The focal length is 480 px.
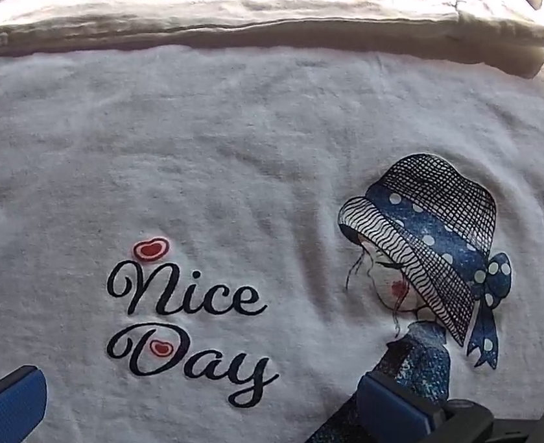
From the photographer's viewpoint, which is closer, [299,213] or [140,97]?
[299,213]

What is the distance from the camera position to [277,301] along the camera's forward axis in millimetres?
180

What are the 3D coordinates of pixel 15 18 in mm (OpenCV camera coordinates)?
(-167, -142, 274)

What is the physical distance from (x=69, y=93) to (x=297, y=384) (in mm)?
186

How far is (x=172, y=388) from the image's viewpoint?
171 millimetres

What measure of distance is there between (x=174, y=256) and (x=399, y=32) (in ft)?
0.494

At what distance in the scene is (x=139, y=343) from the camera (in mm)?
179

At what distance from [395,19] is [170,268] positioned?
15.9 centimetres

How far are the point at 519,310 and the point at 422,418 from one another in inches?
3.77

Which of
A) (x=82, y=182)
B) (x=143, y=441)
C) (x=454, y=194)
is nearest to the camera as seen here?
(x=143, y=441)

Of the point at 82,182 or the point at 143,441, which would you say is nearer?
the point at 143,441

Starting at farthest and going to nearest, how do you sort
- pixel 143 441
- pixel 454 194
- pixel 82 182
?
pixel 82 182, pixel 454 194, pixel 143 441

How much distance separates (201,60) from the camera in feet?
0.752

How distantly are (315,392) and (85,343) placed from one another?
0.094 m

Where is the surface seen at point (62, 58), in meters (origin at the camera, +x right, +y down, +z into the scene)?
(-0.116, -0.096, 0.248)

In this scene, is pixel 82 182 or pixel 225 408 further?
pixel 82 182

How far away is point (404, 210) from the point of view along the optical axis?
0.618 feet

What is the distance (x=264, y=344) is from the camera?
17.5cm

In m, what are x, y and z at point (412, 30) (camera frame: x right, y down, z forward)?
(0.071, -0.094, 0.218)

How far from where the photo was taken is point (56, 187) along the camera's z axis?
0.693 ft

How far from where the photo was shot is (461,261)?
176mm

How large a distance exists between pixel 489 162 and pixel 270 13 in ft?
0.432

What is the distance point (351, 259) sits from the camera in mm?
182
